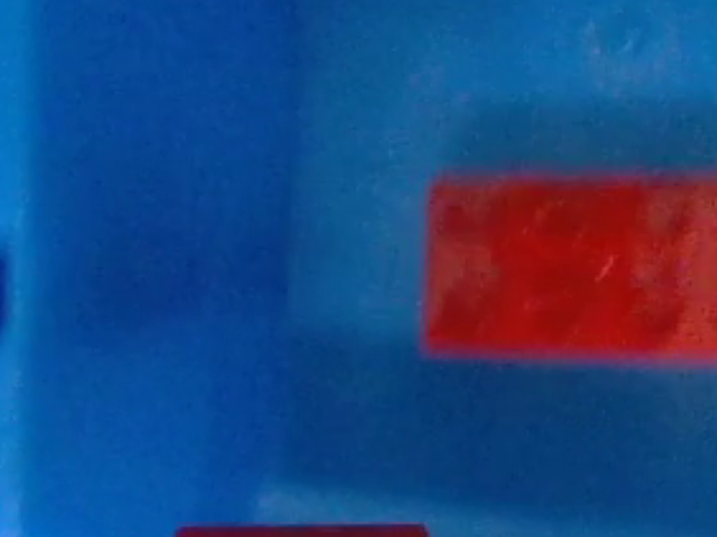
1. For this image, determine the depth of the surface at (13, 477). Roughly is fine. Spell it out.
Ten centimetres.
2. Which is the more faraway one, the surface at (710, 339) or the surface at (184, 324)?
The surface at (710, 339).
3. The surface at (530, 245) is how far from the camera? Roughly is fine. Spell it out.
Eighteen centimetres.
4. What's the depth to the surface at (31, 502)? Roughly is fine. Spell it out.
Eleven centimetres.
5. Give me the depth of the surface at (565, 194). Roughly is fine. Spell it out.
Eighteen centimetres.
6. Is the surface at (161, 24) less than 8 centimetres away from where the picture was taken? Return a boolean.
False
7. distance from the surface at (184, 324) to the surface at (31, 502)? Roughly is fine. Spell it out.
Five centimetres.
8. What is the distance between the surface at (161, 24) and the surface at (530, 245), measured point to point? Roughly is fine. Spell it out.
Eight centimetres.
